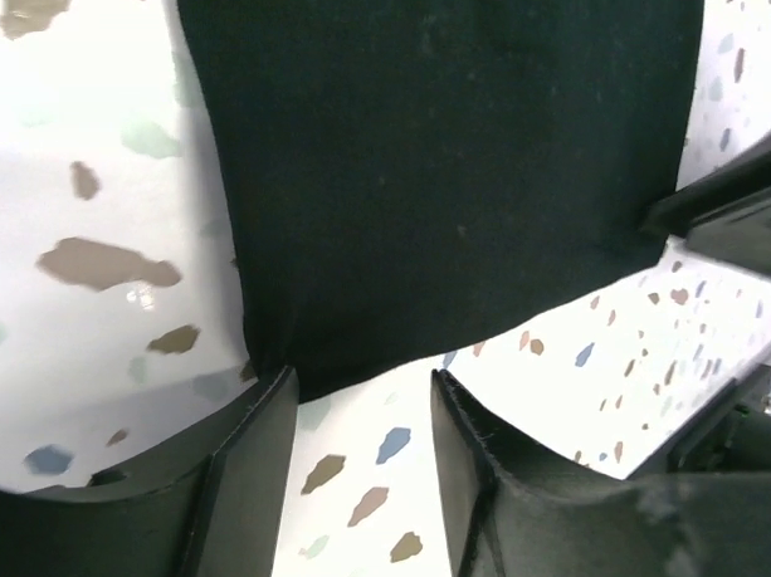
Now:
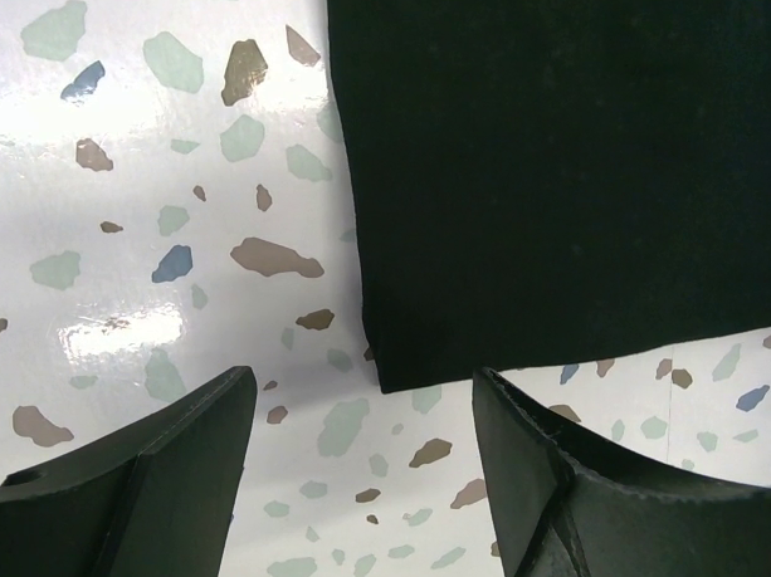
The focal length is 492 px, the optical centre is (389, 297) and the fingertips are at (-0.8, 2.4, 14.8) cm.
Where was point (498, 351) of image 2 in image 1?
[395, 346]
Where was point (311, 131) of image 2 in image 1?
[150, 91]
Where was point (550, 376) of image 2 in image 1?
[436, 363]
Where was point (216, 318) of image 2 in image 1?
[26, 356]
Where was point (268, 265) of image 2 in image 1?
[101, 275]
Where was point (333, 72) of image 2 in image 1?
[183, 12]
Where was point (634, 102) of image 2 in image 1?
[502, 78]
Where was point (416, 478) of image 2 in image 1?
[310, 505]
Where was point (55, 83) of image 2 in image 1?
out of view
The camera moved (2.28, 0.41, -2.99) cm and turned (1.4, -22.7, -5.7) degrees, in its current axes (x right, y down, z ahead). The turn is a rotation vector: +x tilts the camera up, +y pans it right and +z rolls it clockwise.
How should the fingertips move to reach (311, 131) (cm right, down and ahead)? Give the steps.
Same point in image 1: (150, 91)
Lens distortion: small
With the camera's turn undone = (150, 91) rotated by (-1.4, 22.7, 5.7) degrees = (380, 112)
Parallax in x = 380 − 311 = 69 px
Pixels from centre = 380 − 389 = -9 px
Depth = (focal length × move right − pixels from centre × move ahead) ÷ parallax = (492 × 2.28 − (-9) × (-2.99)) ÷ 69 = (1121.76 − 26.91) ÷ 69 = 1094.85 ÷ 69 = 15.9 cm
Right of the camera = (x − centre x) × depth ÷ focal length = (311 − 389) × 15.9 ÷ 492 = -2.5 cm
Down from the camera = (y − centre y) × depth ÷ focal length = (131 − 297) × 15.9 ÷ 492 = -5.4 cm
Offset = (right, down, depth) − fingertips = (-2.5, -5.4, 15.9) − (-0.8, 2.4, 14.8) = (-1.7, -7.8, 1.1) cm
Would the fingertips close on that exact spot? no
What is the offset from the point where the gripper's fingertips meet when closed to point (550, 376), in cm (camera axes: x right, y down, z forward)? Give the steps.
Same point in image 1: (436, 363)
Lens distortion: small
With the camera's turn undone = (436, 363) rotated by (-1.4, 22.7, 5.7) degrees = (644, 400)
Parallax in x = 644 − 550 = 94 px
Pixels from centre = 644 − 389 = 255 px
Depth = (focal length × move right − pixels from centre × move ahead) ÷ parallax = (492 × 2.28 − 255 × (-2.99)) ÷ 94 = (1121.76 − (-762.45)) ÷ 94 = 1884.21 ÷ 94 = 20.0 cm
Right of the camera = (x − centre x) × depth ÷ focal length = (550 − 389) × 20.0 ÷ 492 = 6.5 cm
Down from the camera = (y − centre y) × depth ÷ focal length = (376 − 297) × 20.0 ÷ 492 = 3.2 cm
Offset = (right, down, depth) − fingertips = (6.5, 3.2, 20.0) − (-0.8, 2.4, 14.8) = (7.3, 0.8, 5.2) cm
Would the fingertips close on that exact spot? no
